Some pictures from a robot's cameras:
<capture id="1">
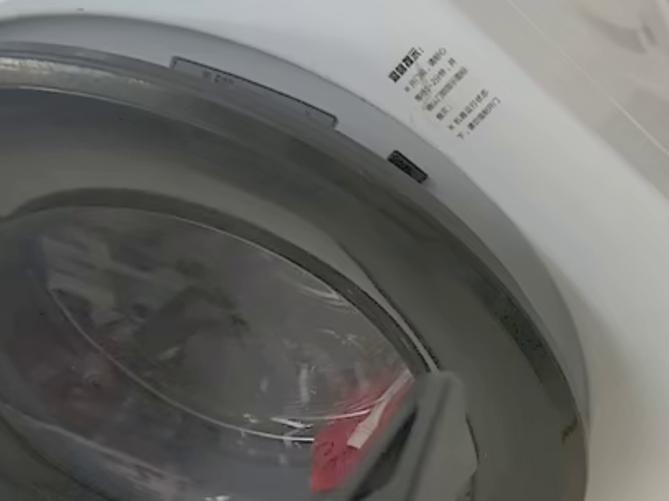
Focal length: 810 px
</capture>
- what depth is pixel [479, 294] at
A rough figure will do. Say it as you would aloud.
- Thirty-seven centimetres
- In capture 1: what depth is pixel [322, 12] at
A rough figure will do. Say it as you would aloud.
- Thirty-seven centimetres
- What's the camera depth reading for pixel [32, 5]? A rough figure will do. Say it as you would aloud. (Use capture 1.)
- Forty-one centimetres
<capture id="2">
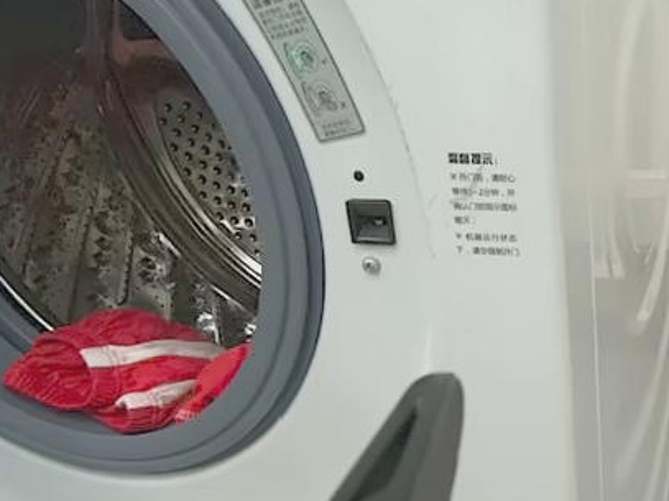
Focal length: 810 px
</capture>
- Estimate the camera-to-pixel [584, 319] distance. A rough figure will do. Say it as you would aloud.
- Thirty-six centimetres
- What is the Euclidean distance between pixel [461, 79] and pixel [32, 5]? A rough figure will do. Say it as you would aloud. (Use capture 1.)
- Nineteen centimetres
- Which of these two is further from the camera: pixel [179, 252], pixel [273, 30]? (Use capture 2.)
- Pixel [179, 252]
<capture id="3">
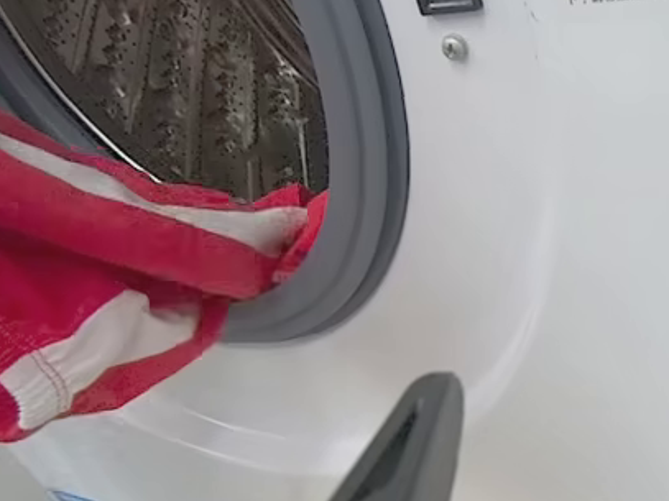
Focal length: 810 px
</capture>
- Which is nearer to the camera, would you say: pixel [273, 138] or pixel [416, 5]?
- Pixel [416, 5]
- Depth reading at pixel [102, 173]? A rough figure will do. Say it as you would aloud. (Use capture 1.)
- Forty-two centimetres
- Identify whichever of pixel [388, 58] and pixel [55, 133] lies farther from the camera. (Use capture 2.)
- Pixel [55, 133]
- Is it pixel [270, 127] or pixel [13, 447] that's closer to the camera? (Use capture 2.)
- Pixel [270, 127]
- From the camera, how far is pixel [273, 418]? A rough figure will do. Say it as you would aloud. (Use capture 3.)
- Forty-six centimetres
